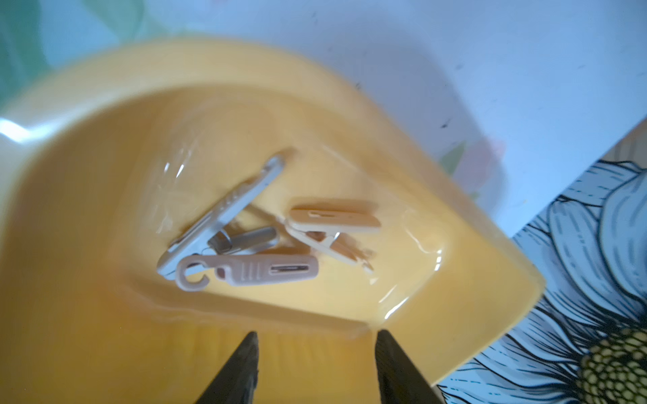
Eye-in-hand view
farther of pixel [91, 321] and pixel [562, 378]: pixel [562, 378]
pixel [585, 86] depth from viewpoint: 14.7 centimeters
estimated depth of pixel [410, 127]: 12.7 centimeters
